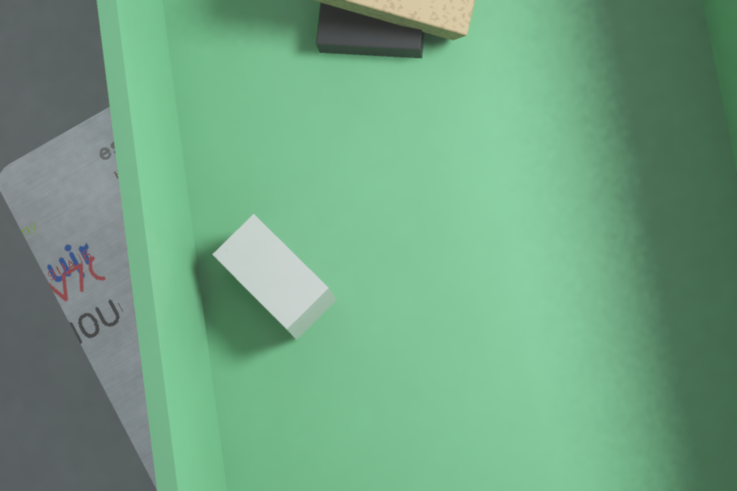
The distance between the lens and the block at x=275, y=276 is 4 feet.
The distance between the lens and the surface at x=445, y=113 is 4 feet.
The distance from the camera to the surface at x=601, y=474 comes out to 4 feet.
From where the picture was taken, the surface at x=294, y=247 is about 4 feet away.
Along the camera's viewing axis, the surface at x=558, y=241 is 4 feet out.
The range from the camera to the surface at x=346, y=228 is 4 feet.
